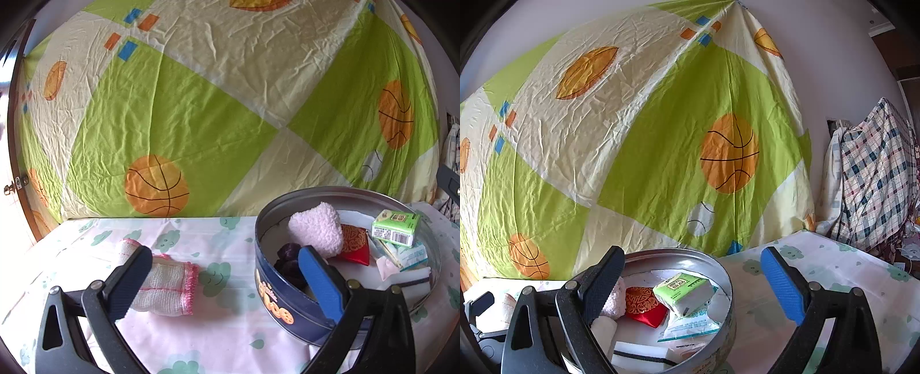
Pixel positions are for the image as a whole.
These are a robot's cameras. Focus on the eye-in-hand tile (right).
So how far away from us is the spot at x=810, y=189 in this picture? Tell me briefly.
Maybe 34.7cm.
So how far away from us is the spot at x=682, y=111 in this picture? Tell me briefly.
Maybe 32.7cm.
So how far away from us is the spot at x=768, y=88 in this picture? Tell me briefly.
Maybe 32.3cm.
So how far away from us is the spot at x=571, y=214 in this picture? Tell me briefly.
Maybe 29.6cm.
